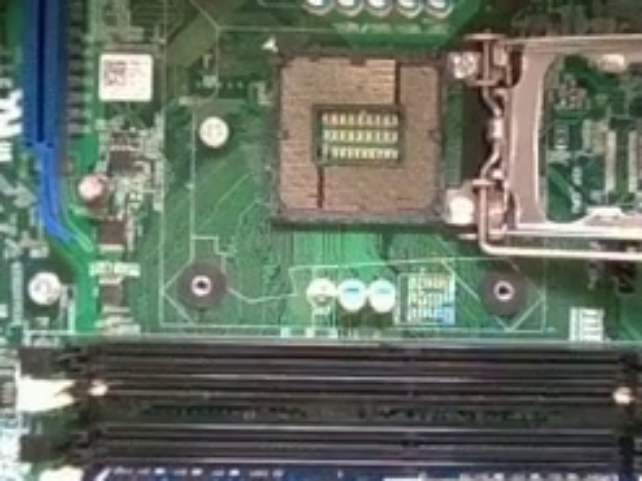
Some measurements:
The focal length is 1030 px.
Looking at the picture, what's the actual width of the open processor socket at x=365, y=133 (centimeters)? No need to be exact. To fit around the open processor socket at x=365, y=133, the fingers should spread 4 centimeters.
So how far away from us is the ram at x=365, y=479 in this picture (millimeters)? The z-distance from the camera to the ram at x=365, y=479 is 244 millimeters.
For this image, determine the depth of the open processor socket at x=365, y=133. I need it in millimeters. Relative to the camera, the open processor socket at x=365, y=133 sits at a depth of 255 millimeters.
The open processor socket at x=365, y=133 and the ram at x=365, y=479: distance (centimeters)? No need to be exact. distance from the open processor socket at x=365, y=133 to the ram at x=365, y=479 is roughly 8 centimeters
